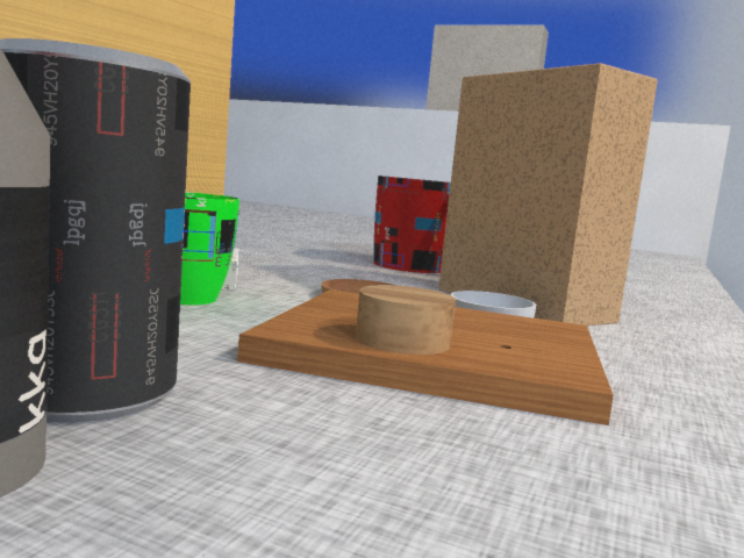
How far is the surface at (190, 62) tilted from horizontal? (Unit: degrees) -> 90
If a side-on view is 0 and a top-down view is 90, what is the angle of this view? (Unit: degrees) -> 9
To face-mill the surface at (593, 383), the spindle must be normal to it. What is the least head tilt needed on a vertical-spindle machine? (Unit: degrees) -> 0
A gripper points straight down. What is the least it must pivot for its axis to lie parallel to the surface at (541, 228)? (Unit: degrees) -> 0
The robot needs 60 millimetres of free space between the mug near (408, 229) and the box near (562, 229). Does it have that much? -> No.
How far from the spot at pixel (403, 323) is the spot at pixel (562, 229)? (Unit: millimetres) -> 197
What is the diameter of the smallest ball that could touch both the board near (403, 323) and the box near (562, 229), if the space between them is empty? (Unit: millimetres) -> 46
